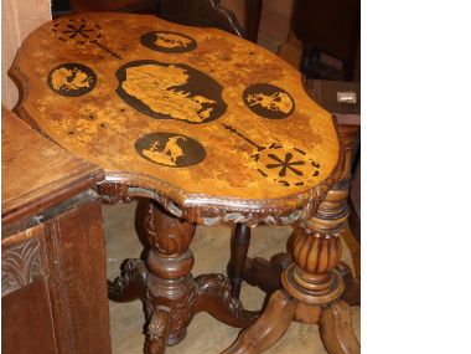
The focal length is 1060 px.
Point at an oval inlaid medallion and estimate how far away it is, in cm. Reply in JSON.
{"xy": [170, 91], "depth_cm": 222.5}
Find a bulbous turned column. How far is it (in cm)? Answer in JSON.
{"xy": [319, 252], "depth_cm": 243.1}
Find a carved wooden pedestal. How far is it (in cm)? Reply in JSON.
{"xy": [166, 299], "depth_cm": 249.2}
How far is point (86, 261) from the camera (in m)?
1.994
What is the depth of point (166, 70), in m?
2.288
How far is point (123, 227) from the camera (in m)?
3.102
